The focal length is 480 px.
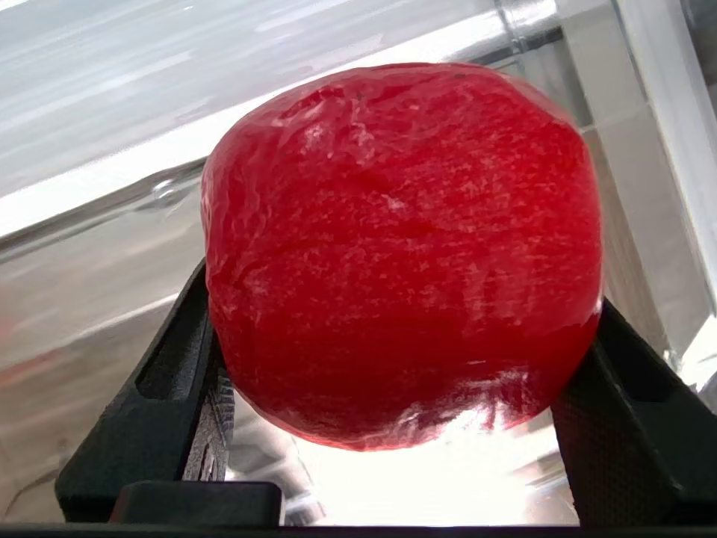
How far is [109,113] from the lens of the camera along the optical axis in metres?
0.24

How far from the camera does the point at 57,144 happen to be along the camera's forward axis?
0.24 m

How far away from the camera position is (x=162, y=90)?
24.4 centimetres

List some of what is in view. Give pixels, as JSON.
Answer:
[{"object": "red fruit", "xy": [401, 254]}]

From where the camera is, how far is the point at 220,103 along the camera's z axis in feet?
0.82

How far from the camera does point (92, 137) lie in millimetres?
243

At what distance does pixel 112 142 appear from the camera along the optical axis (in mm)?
245

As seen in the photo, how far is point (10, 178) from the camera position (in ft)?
0.79
